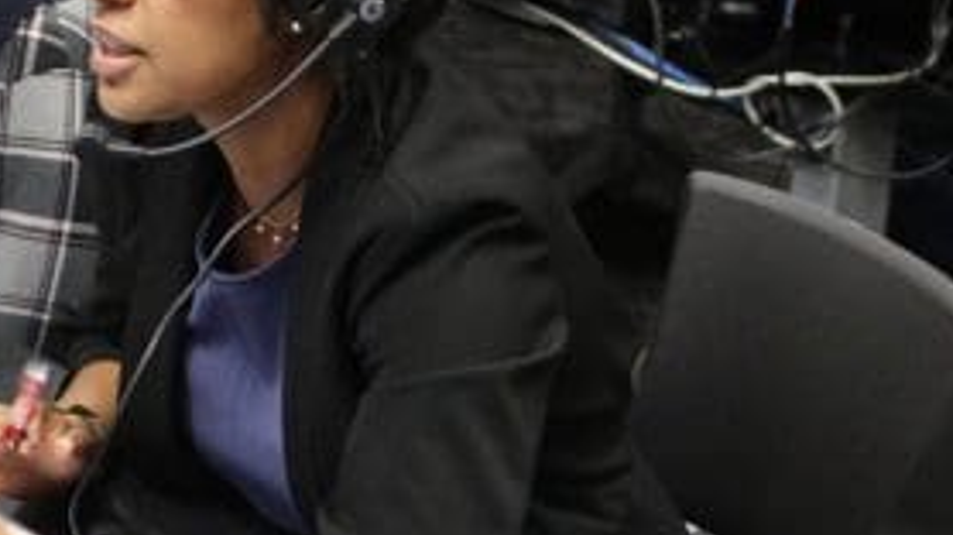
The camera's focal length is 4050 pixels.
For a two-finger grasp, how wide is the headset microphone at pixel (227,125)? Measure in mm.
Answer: Somewhere near 8mm.
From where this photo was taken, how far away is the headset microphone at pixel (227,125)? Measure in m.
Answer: Somewhere near 2.554m.
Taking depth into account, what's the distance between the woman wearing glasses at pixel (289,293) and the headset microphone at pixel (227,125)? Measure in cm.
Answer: About 12.4cm.
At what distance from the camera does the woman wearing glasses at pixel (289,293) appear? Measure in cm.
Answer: Maybe 250.6cm.
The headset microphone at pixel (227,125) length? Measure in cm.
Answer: I'd say 18.2cm.
